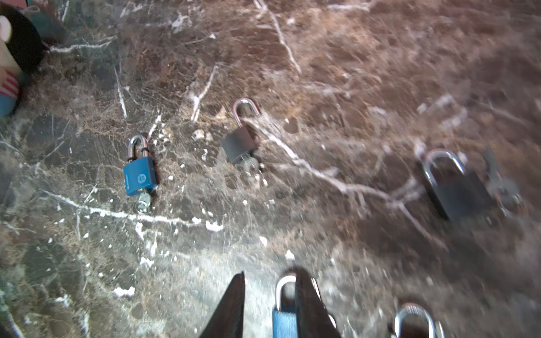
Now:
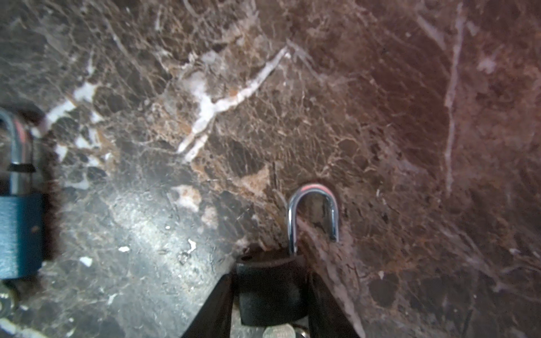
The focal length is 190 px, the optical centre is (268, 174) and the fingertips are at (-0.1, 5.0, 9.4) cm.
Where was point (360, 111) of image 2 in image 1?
[249, 66]
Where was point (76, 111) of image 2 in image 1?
[157, 126]
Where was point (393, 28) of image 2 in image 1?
[249, 34]
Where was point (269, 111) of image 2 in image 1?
[217, 88]
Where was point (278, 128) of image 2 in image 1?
[222, 91]
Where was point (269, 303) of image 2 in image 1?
[235, 146]
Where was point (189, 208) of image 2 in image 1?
[200, 137]
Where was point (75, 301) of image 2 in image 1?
[170, 196]
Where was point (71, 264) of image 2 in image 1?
[166, 181]
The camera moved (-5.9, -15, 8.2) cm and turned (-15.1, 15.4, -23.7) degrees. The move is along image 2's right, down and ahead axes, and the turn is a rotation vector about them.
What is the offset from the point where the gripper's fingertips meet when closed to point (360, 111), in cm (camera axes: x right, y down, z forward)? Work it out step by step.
Same point in image 1: (249, 66)
Lens distortion: small
Without the rotation = (249, 66) rotated by (15.1, -15.4, 23.7) degrees = (257, -29)
Shift in y = -29 − 111 = -140 px
Pixels from centre = -29 − 174 = -203 px
Depth = (focal length × move down − pixels from centre × move ahead) ÷ shift = (190 × (-15) − (-203) × 8.2) ÷ (-140) = (-2850 − (-1664.6)) ÷ (-140) = -1185.4 ÷ (-140) = 8.5 cm
Right of the camera = (x − centre x) × depth ÷ focal length = (360 − 268) × 8.5 ÷ 190 = 4.1 cm
Down from the camera = (y − centre y) × depth ÷ focal length = (111 − 174) × 8.5 ÷ 190 = -2.8 cm
From the fingertips = (right, down, depth) − fingertips = (4.1, -2.8, 8.5) − (-0.1, 5.0, 9.4) = (4.2, -7.8, -0.9) cm
Would closing now pinch that exact spot? no
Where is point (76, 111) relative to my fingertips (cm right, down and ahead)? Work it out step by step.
Same point in image 1: (157, 126)
Lens distortion: small
Without the rotation = (157, 126) rotated by (15.1, -15.4, 23.7) degrees = (103, -25)
Shift in y = -25 − 111 = -136 px
Pixels from centre = -25 − 174 = -199 px
Depth = (focal length × move down − pixels from centre × move ahead) ÷ shift = (190 × (-15) − (-199) × 8.2) ÷ (-136) = (-2850 − (-1631.8)) ÷ (-136) = -1218.2 ÷ (-136) = 9.0 cm
Right of the camera ≈ -9.1 cm
Down from the camera ≈ -2.8 cm
From the fingertips = (right, down, depth) − fingertips = (-9.1, -2.8, 9.0) − (-0.1, 5.0, 9.4) = (-9.0, -7.8, -0.4) cm
Would closing now pinch that exact spot? no
